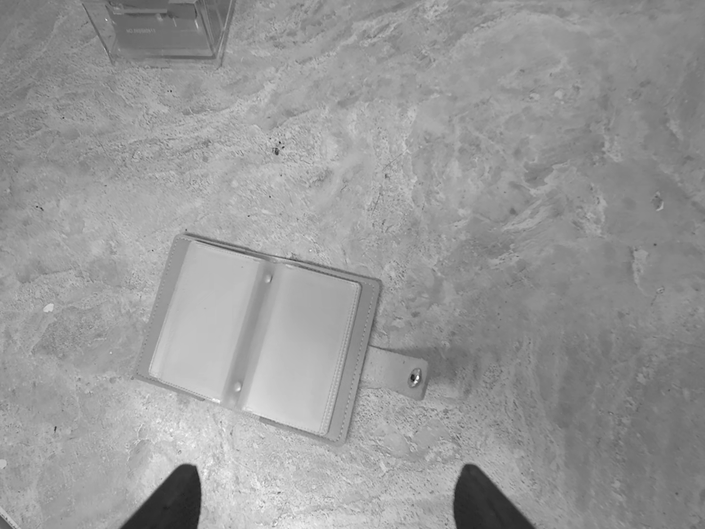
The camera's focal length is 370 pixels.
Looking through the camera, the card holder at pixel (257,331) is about 25.4 centimetres away.
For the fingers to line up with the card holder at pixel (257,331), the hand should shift 4.0 centimetres left.
